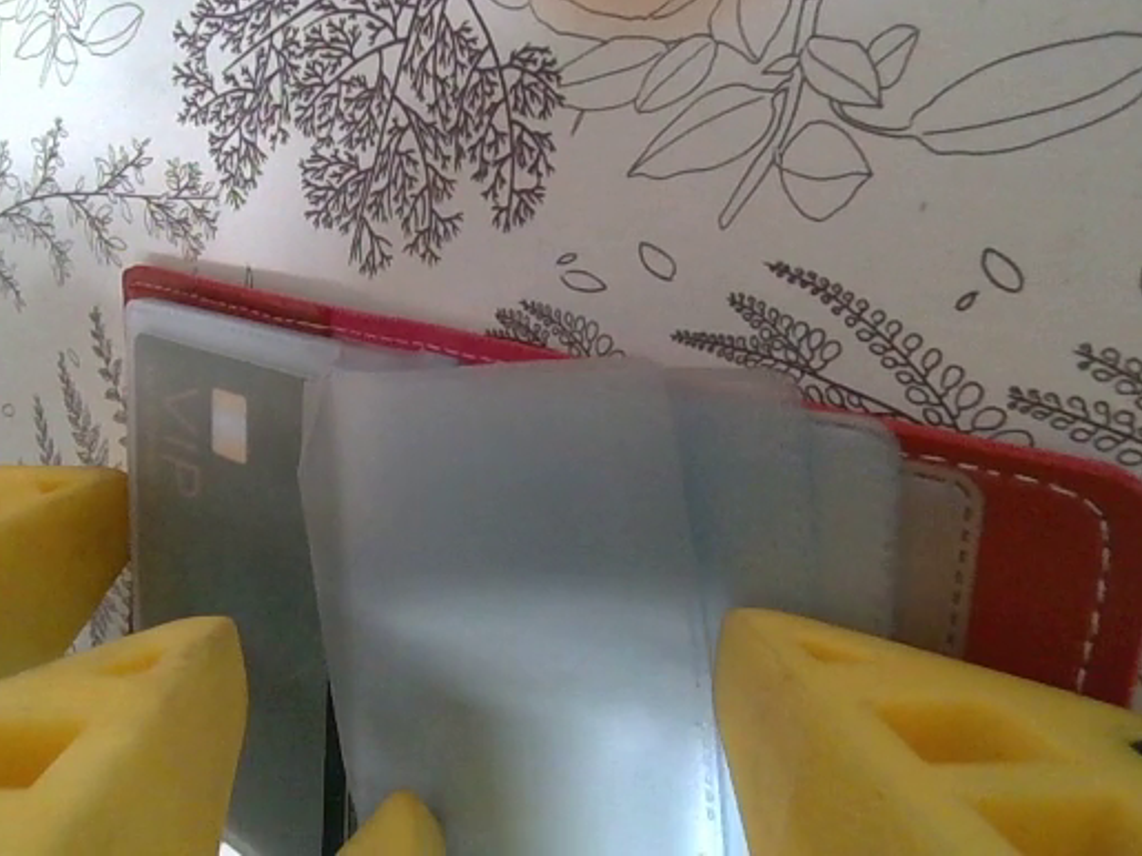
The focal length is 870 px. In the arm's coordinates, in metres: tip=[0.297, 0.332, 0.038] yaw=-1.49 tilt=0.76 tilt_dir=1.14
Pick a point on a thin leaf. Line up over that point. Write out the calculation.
Thin leaf: at (1036, 96)
Spot straight below the gripper: (527, 625)
Offset right in the image ≈ 0.046 m
Offset up in the image ≈ 0.055 m
Image right, in the arm's axes = (cos(yaw), sin(yaw)) = (cos(-1.49), sin(-1.49)) = (0.081, -0.997)
Image up, in the arm's axes = (-sin(yaw), cos(yaw)) = (0.997, 0.081)
Move = offset right * image right + offset up * image up = 0.046 * (0.081, -0.997) + 0.055 * (0.997, 0.081) = (0.059, -0.041) m
Goal = tip + move = (0.297, 0.332) + (0.059, -0.041) = (0.356, 0.291) m
Distance to move = sqrt(0.059^2 + (-0.041)^2) = 0.072 m
Lined up to begin with (within 0.02 m)? 0.072 >= 0.02, so no
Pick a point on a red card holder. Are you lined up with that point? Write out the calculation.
Red card holder: at (1067, 535)
Spot straight below the gripper: (527, 625)
Offset right in the image ≈ 0.050 m
Offset up in the image ≈ 0.017 m
Image right, in the arm's axes = (cos(yaw), sin(yaw)) = (cos(-1.49), sin(-1.49)) = (0.081, -0.997)
Image up, in the arm's axes = (-sin(yaw), cos(yaw)) = (0.997, 0.081)
Move = offset right * image right + offset up * image up = 0.050 * (0.081, -0.997) + 0.017 * (0.997, 0.081) = (0.021, -0.048) m
Goal = tip + move = (0.297, 0.332) + (0.021, -0.048) = (0.318, 0.284) m
Distance to move = sqrt(0.021^2 + (-0.048)^2) = 0.052 m
Lined up (within 0.02 m)? 0.052 >= 0.02, so no
